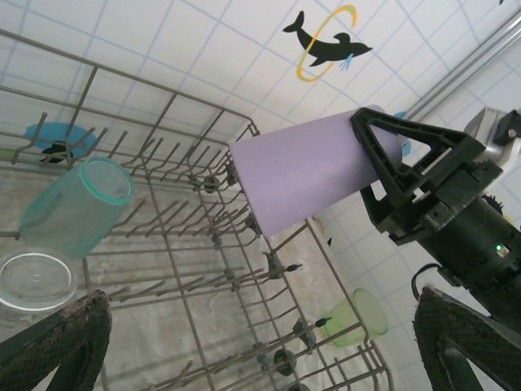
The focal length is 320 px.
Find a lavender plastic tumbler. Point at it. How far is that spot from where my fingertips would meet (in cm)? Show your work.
Where the fingertips would meet: at (264, 307), depth ≈ 9.6 cm
Lavender plastic tumbler: at (313, 173), depth ≈ 23.9 cm
Ahead = object depth − fingertip depth = 23.9 − 9.6 = 14.3 cm
Right of the fingertips ≈ 3.9 cm
Down from the fingertips ≈ -5.1 cm
Straight-line distance = √(ahead² + right² + down²) = √(14.3² + 3.9² + (-5.1)²) = 15.7 cm
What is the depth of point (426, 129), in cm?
22.6
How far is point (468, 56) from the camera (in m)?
0.654
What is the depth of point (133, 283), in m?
0.410
